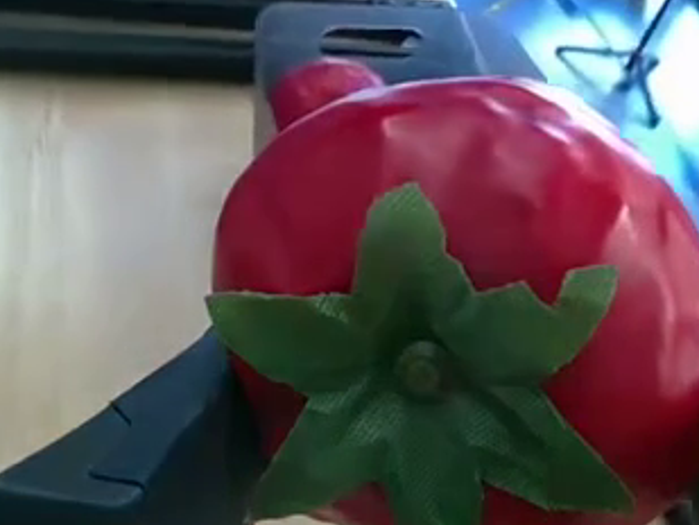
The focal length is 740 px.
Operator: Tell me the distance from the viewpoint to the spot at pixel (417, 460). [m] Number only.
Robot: 0.080
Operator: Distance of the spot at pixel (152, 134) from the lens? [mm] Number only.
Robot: 393
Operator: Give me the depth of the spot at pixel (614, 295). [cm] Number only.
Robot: 7.6
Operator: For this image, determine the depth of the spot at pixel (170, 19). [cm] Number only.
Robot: 43.6
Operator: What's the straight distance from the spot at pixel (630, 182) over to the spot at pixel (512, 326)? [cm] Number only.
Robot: 2.3
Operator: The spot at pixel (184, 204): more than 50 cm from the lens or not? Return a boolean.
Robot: false
